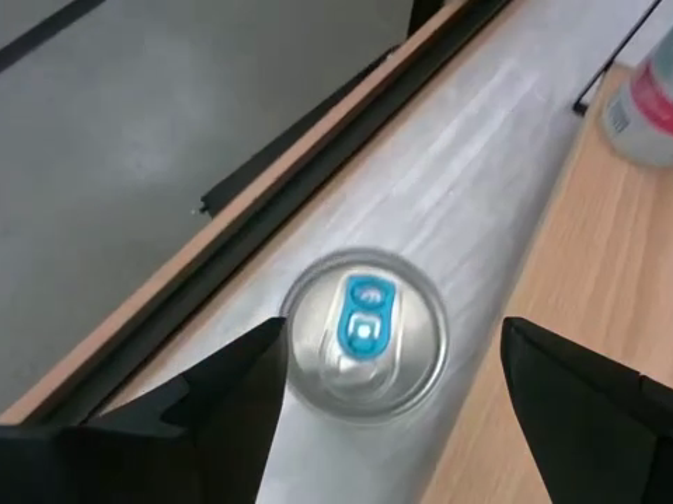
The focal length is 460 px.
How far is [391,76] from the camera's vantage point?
1.020 ft

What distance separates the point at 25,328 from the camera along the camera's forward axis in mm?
1070

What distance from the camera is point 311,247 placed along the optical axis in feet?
0.92

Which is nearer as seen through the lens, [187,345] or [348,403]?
[348,403]

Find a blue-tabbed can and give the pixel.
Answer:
[363, 333]

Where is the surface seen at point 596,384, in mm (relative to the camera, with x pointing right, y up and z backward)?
(41, -21, -69)

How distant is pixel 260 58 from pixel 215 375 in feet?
4.75

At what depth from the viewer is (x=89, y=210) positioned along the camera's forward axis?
118.4 cm

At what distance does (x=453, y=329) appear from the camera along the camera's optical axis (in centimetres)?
26.4

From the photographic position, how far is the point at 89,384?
0.784 feet

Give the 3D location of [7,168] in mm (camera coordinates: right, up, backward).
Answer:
(-867, 220, -1215)

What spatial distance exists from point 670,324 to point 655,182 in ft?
0.27

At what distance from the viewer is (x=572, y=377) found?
7.4cm

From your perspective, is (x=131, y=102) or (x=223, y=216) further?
(x=131, y=102)

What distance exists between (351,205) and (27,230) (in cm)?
117.0

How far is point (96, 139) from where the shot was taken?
4.125 feet

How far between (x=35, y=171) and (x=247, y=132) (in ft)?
1.85

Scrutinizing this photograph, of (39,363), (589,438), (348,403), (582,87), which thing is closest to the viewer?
(589,438)
